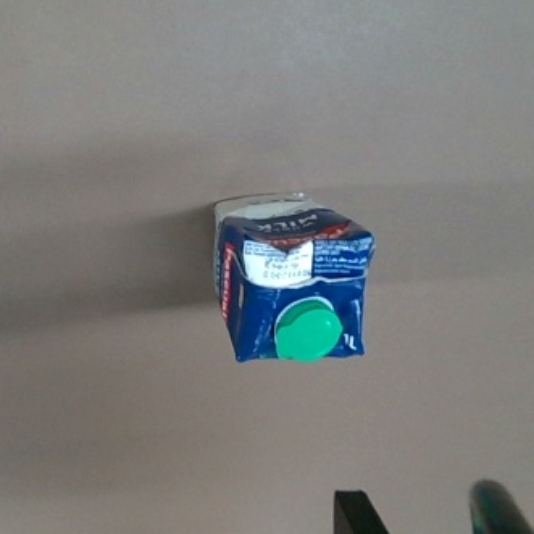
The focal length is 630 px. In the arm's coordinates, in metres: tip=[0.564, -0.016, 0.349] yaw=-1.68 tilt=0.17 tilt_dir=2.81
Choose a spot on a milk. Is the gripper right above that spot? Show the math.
Milk: at (296, 297)
Going straight down, the gripper lands at: (189, 228)
Error right in the picture ~ 0.059 m
Error up in the picture ~ 0.006 m (as if seen from straight overhead; perspective puts the point's pixel below the landing spot)
Picture right, in the arm's axes = (cos(yaw), sin(yaw)) = (cos(-1.68), sin(-1.68)) = (-0.109, -0.994)
Picture up, in the arm's axes = (-sin(yaw), cos(yaw)) = (0.994, -0.109)
Move = error right * picture right + error up * picture up = 0.059 * (-0.109, -0.994) + 0.006 * (0.994, -0.109) = (0.000, -0.059) m
Target = tip + move = (0.564, -0.016) + (0.000, -0.059) = (0.564, -0.075) m
Distance to move = sqrt(0.000**2 + (-0.059)**2) = 0.059 m
Lined up (within 0.02 m)? 0.059 >= 0.02, so no
